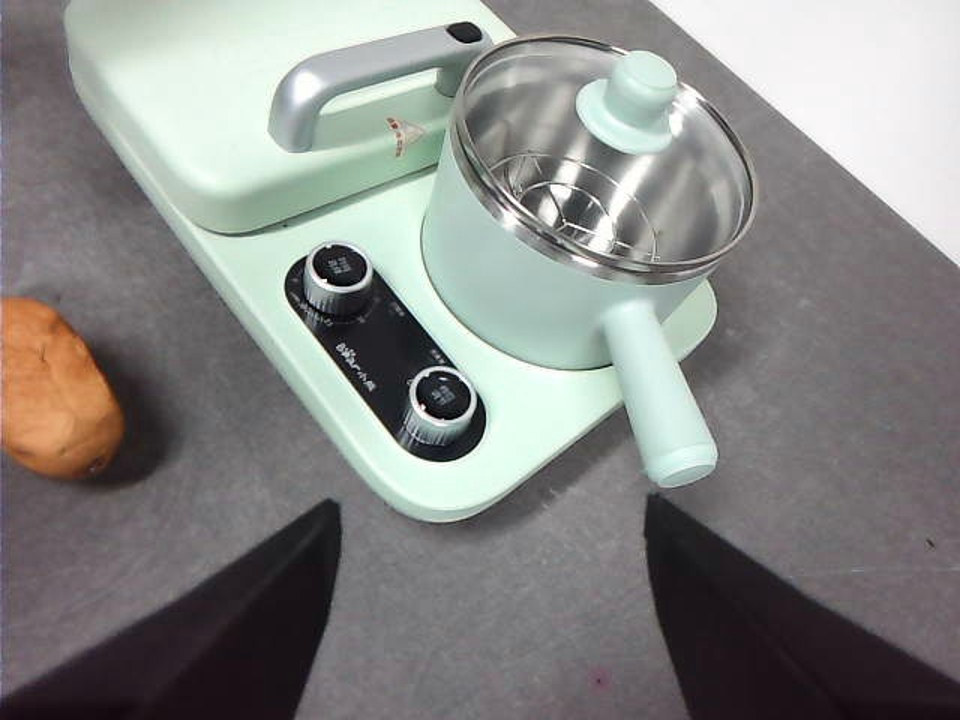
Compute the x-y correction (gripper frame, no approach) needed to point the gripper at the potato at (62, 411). 18.6 cm to the left and 5.5 cm down
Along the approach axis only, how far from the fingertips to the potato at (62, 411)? 16.1 cm
